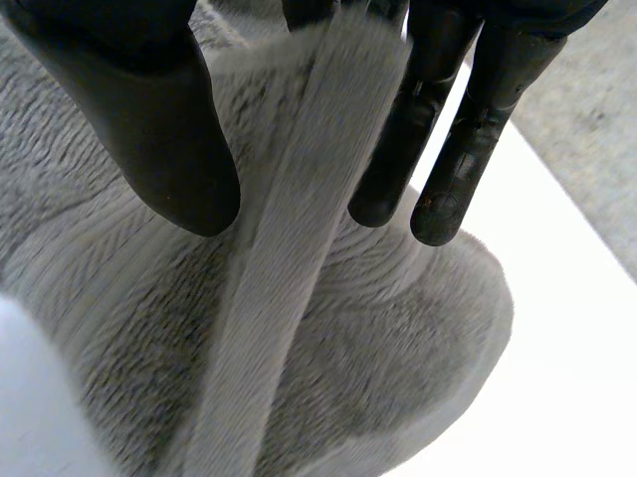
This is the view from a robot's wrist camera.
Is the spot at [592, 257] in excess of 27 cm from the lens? Yes
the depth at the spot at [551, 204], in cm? That's 44.2 cm.
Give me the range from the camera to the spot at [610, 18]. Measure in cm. Depth: 42.3 cm.
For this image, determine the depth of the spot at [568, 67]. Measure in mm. About 458 mm from the camera.
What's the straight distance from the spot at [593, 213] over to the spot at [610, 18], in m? Just about 0.217 m.
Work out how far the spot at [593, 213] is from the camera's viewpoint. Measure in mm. Around 476 mm.
